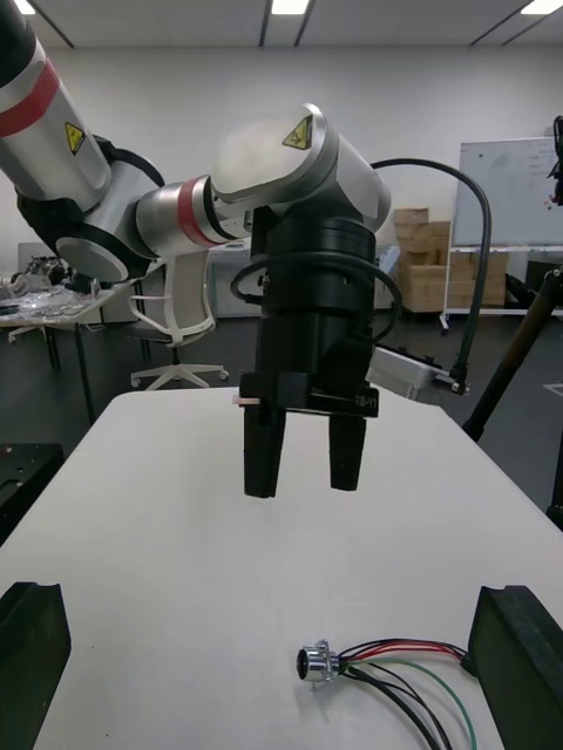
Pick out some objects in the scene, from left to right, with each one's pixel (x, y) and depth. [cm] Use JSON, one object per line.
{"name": "white office chair", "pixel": [189, 316], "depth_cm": 314.5}
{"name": "metal connector with wires", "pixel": [367, 663], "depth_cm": 41.8}
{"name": "cardboard box", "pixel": [415, 216], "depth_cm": 507.9}
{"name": "cardboard box", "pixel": [421, 287], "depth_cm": 494.0}
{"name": "cardboard box", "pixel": [427, 257], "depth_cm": 513.0}
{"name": "cardboard box", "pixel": [439, 229], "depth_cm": 501.9}
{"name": "cardboard box", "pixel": [441, 243], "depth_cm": 504.8}
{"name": "cardboard box", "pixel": [458, 260], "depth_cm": 482.0}
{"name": "cardboard box", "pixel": [460, 295], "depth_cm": 491.7}
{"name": "whiteboard", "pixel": [513, 175], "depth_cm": 429.2}

